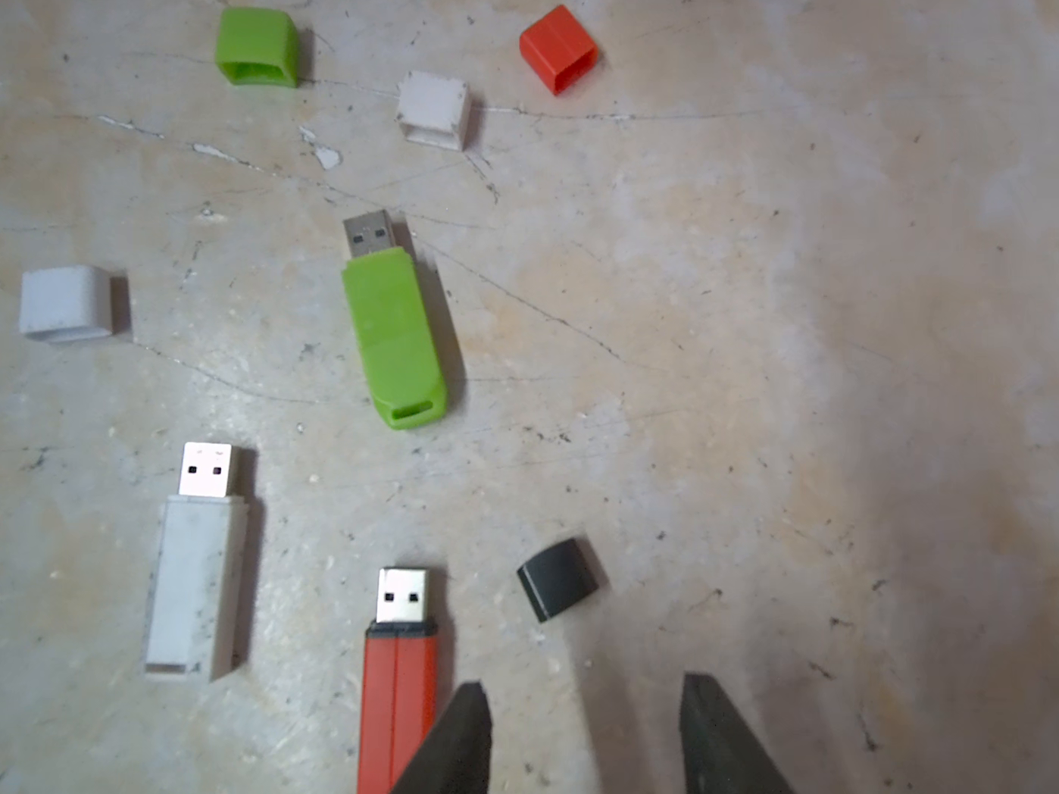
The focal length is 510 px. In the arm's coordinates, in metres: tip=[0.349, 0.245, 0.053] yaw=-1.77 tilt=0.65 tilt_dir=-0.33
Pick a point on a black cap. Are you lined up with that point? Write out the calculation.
Black cap: pixel (558, 577)
Going straight down, the gripper lands at: (568, 668)
Offset right in the image ≈ -0.002 m
Offset up in the image ≈ 0.022 m
Image right, in the arm's axes = (cos(yaw), sin(yaw)) = (cos(-1.77), sin(-1.77)) = (-0.198, -0.980)
Image up, in the arm's axes = (-sin(yaw), cos(yaw)) = (0.980, -0.198)
Move = offset right · image right + offset up · image up = -0.002 · (-0.198, -0.980) + 0.022 · (0.980, -0.198) = (0.022, -0.002) m
New position = tip + move = (0.349, 0.245) + (0.022, -0.002) = (0.371, 0.243) m
Distance to move = √(0.022² + (-0.002)²) = 0.022 m
Lined up (within 0.02 m)? 0.022 ≥ 0.02, so no
